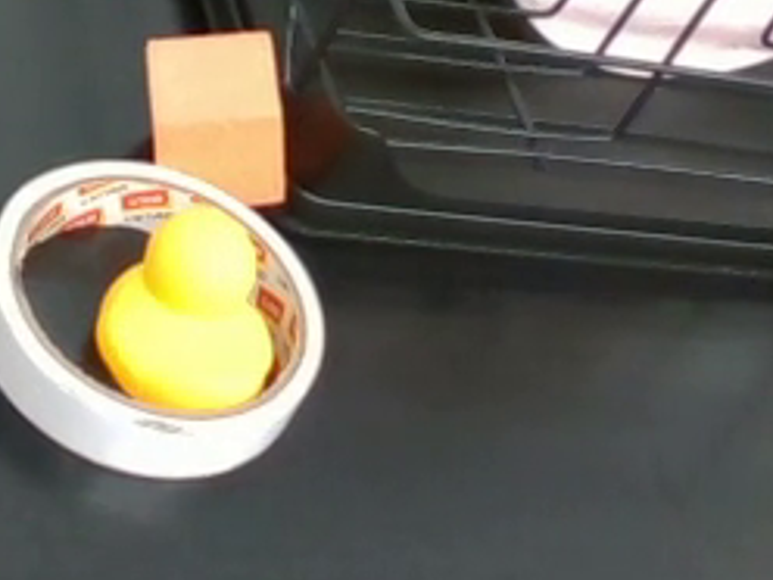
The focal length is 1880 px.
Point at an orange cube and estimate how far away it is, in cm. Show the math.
Location: (213, 82)
Opposite edges: (209, 37), (223, 189)
Span in the image = √((223 − 209)² + (189 − 37)²) = 153 px
Real span ≈ 4.4 cm
Depth = focal length × real span / span in the image = 1880 × 4.4 / 153 = 54.1 cm
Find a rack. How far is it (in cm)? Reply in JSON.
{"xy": [718, 182], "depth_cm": 63.5}
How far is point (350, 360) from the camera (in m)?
0.527
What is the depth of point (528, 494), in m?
0.515
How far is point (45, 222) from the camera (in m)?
0.510
